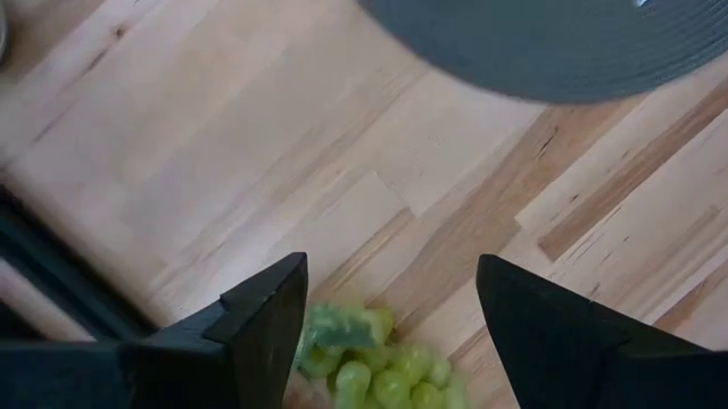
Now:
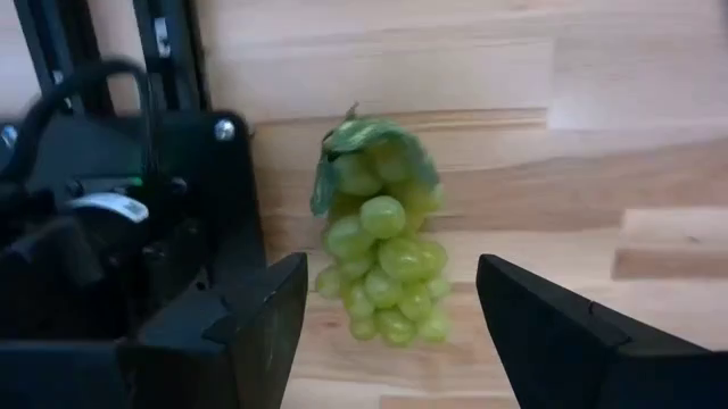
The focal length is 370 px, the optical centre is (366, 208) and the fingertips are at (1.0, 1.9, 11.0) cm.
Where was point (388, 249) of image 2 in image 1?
[377, 390]
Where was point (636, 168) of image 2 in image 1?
[494, 191]
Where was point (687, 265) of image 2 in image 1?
[585, 214]
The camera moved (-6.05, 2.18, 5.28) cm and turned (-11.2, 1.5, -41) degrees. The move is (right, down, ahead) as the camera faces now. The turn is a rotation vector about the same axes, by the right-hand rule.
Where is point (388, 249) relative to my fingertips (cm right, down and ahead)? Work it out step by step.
In image 1: (377, 390)
Lens distortion: small
With the camera's turn undone = (377, 390) rotated by (11.2, -1.5, 41) degrees = (277, 276)
Shift in x = 277 - 388 = -111 px
Pixels from centre = 277 - 366 = -89 px
Depth = (focal length * move right - pixels from centre * move ahead) / shift = (370 * (-6.05) - (-89) * 5.28) / (-111) = (-2238.5 - (-469.92)) / (-111) = -1768.58 / (-111) = 15.9 cm
Right of the camera = (x - centre x) * depth / focal length = (388 - 366) * 15.9 / 370 = 0.9 cm
Down from the camera = (y - centre y) * depth / focal length = (249 - 208) * 15.9 / 370 = 1.8 cm
Offset = (right, down, depth) - fingertips = (0.9, 1.8, 15.9) - (1.0, 1.9, 11.0) = (-0.1, -0.1, 4.9) cm
Would the fingertips close on that exact spot? no
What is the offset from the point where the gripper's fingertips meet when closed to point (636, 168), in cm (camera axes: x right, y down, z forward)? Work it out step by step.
In image 1: (494, 191)
Lens distortion: small
With the camera's turn undone = (494, 191) rotated by (11.2, -1.5, 41) degrees = (489, 209)
Shift in x = 489 - 636 = -147 px
Pixels from centre = 489 - 366 = 123 px
Depth = (focal length * move right - pixels from centre * move ahead) / shift = (370 * (-6.05) - 123 * 5.28) / (-147) = (-2238.5 - 649.44) / (-147) = -2887.94 / (-147) = 19.6 cm
Right of the camera ~ 14.5 cm
Down from the camera ~ -2.1 cm
Offset = (right, down, depth) - fingertips = (14.5, -2.1, 19.6) - (1.0, 1.9, 11.0) = (13.5, -4.0, 8.6) cm
Would the fingertips close on that exact spot? no
